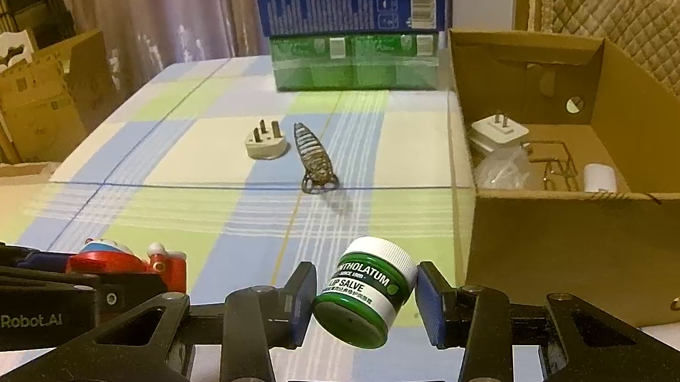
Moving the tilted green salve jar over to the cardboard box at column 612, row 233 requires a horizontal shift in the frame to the right.
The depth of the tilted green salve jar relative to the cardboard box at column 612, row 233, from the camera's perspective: closer.
